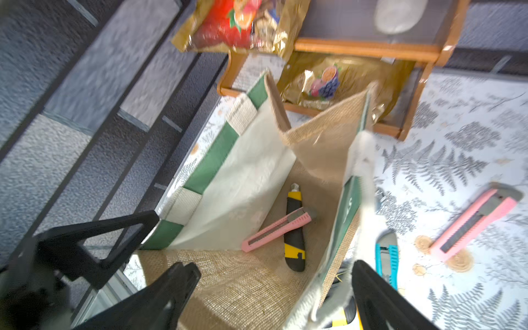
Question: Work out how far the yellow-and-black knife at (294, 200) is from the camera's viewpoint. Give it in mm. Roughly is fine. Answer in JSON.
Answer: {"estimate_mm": 379}

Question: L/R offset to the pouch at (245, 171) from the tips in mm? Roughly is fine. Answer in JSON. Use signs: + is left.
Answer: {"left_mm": 34}

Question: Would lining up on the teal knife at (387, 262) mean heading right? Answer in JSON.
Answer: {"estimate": true}

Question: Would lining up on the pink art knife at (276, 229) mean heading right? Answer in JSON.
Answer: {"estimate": true}

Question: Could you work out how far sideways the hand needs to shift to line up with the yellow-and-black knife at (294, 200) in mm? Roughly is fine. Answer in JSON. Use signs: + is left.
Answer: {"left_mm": -55}

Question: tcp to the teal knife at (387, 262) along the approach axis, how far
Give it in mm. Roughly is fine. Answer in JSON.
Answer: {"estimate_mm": 148}

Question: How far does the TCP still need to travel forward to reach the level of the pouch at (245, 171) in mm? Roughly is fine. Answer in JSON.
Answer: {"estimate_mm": 190}

